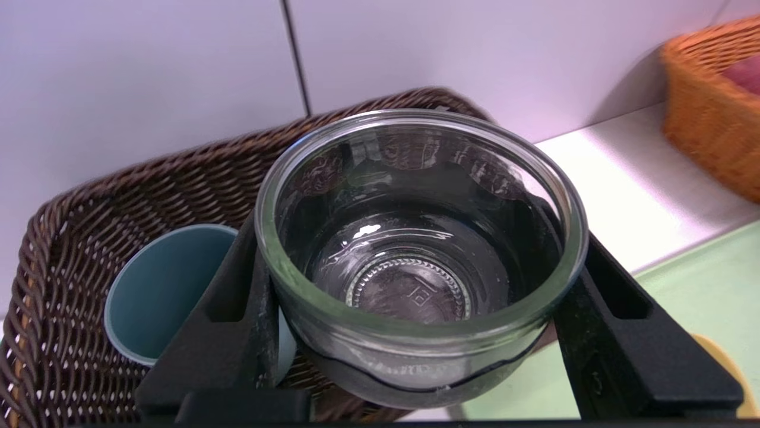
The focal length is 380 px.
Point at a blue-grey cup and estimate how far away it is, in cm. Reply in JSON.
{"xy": [164, 277], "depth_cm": 19.8}
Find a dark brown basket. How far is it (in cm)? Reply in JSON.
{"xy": [69, 379], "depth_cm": 19.1}
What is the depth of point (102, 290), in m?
0.238
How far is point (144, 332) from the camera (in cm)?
18.5
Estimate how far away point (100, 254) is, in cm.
24.7
